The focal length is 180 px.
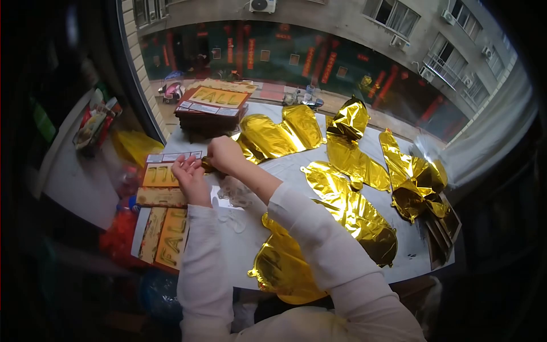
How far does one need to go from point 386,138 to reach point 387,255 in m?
0.477

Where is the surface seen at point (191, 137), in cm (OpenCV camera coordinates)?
(-28.5, -14.3, 50.5)

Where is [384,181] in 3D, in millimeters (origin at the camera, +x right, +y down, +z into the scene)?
(355, 1, 521)

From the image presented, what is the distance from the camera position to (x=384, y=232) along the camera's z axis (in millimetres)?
441

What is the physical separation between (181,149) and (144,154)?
502 millimetres

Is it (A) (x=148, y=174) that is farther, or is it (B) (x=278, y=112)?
(B) (x=278, y=112)

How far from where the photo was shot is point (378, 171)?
53.7 cm

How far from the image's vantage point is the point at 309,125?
578 mm

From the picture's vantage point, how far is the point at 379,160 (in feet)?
1.851

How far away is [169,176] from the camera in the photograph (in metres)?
0.415

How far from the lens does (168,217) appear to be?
1.230 feet

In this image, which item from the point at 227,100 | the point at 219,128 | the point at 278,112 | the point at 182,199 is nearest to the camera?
the point at 182,199

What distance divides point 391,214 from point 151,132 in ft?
3.832

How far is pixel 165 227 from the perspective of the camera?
36.3cm

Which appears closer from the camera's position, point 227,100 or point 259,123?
point 227,100

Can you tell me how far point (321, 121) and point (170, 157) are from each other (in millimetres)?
527

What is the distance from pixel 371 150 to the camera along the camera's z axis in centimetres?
58.0

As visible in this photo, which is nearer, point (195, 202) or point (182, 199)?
point (195, 202)

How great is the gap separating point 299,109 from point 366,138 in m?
0.281

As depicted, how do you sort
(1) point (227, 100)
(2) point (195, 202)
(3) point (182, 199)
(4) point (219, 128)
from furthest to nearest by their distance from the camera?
(4) point (219, 128) > (1) point (227, 100) > (3) point (182, 199) > (2) point (195, 202)

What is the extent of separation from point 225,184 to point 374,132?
0.615 m

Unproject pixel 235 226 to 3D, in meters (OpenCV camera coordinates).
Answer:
(-0.103, 0.106, 0.400)

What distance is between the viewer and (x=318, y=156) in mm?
530
